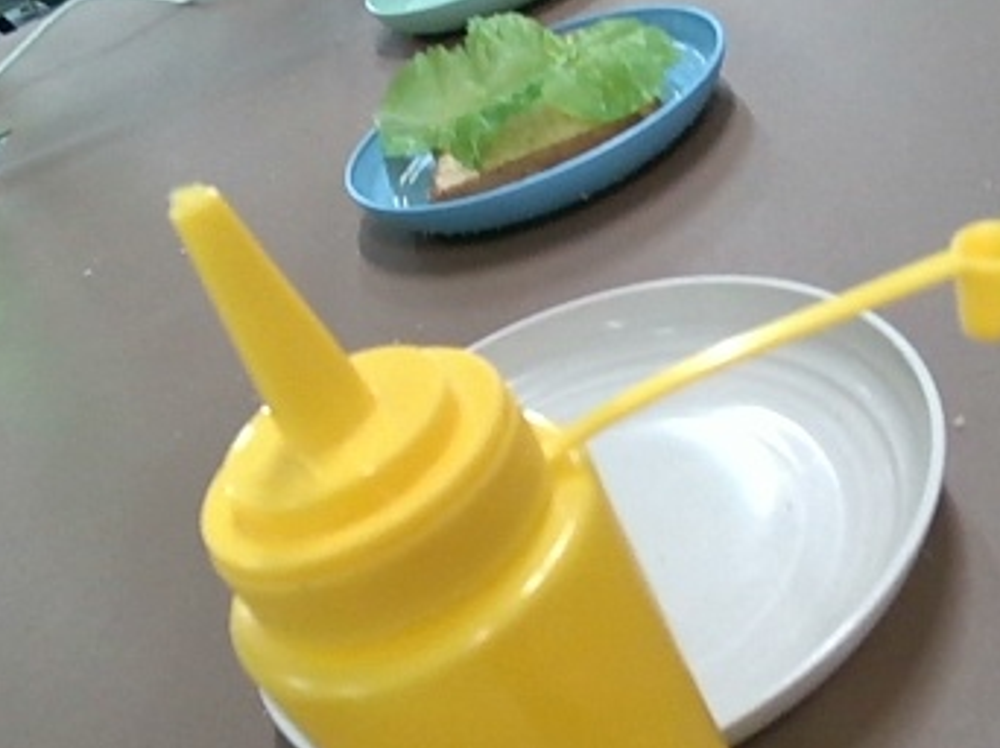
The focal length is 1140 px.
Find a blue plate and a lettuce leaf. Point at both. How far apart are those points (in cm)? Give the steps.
Blue plate: at (393, 188), depth ≈ 55.9 cm
Lettuce leaf: at (451, 100), depth ≈ 55.7 cm
Offset in the image plane ≈ 5.2 cm
Depth offset = 55.9 − 55.7 = 0.2 cm
Total distance = √(offset in the image plane² + depth offset²) = √(5.2² + 0.2²) = 5.2 cm
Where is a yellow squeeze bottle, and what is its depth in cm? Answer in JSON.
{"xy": [445, 606], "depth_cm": 11.4}
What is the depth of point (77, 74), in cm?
114.9
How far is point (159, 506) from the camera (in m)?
0.434
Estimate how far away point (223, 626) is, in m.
0.363
